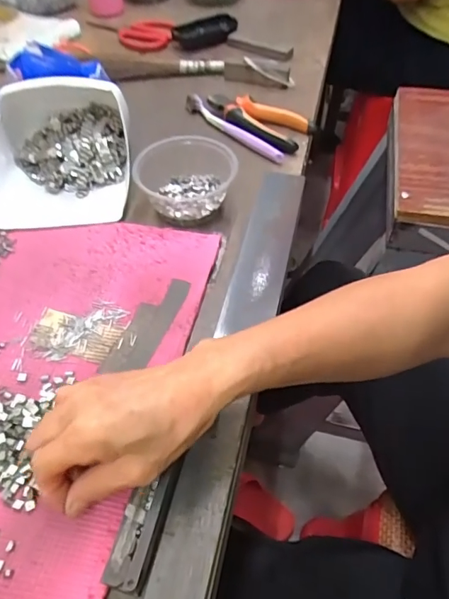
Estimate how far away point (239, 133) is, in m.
0.587
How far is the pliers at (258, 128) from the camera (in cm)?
59.8
